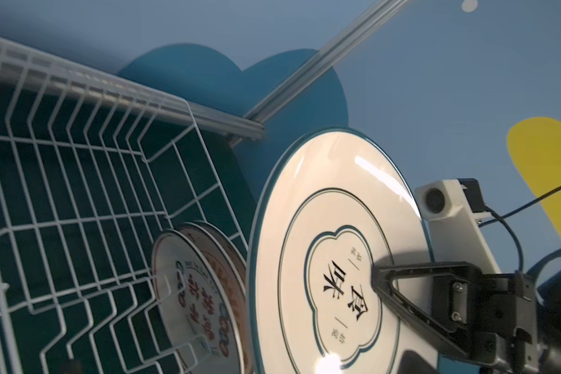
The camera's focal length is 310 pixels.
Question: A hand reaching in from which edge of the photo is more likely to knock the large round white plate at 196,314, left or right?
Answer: left

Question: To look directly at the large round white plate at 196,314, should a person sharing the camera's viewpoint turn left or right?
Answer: left

